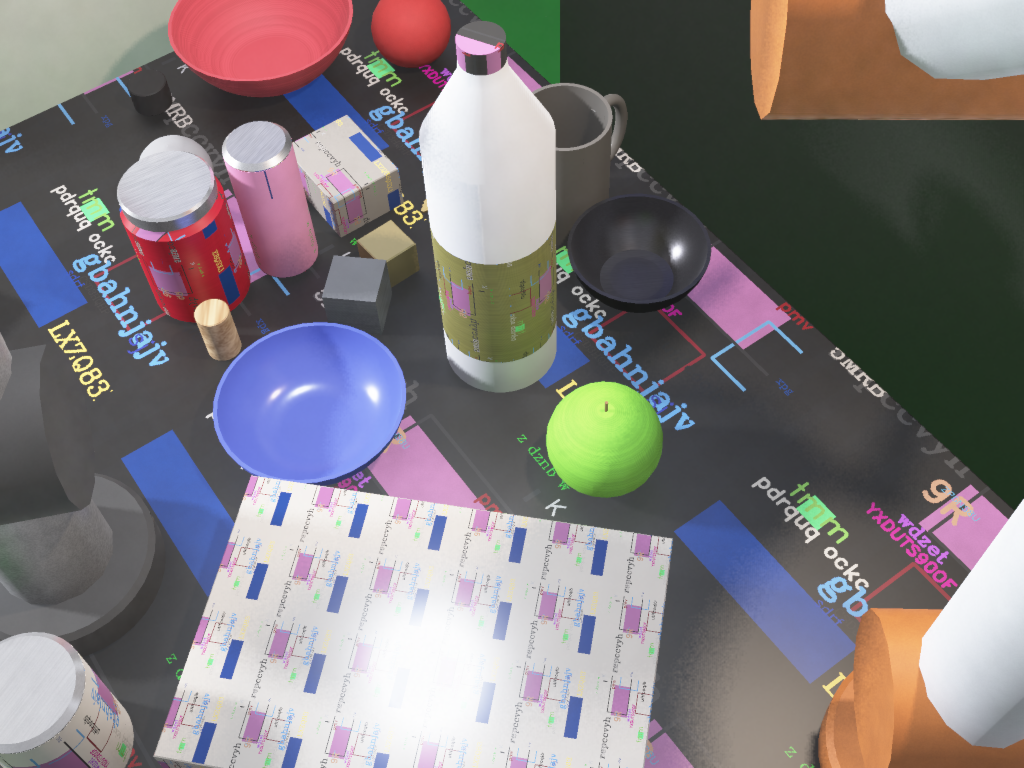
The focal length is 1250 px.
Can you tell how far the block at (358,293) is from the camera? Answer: Somewhere near 97.5 cm.
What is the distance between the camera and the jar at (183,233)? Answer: The jar at (183,233) sits about 92.9 cm away.
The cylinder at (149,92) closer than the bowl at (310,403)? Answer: no
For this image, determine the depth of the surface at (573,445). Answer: The surface at (573,445) sits about 86.4 cm away.
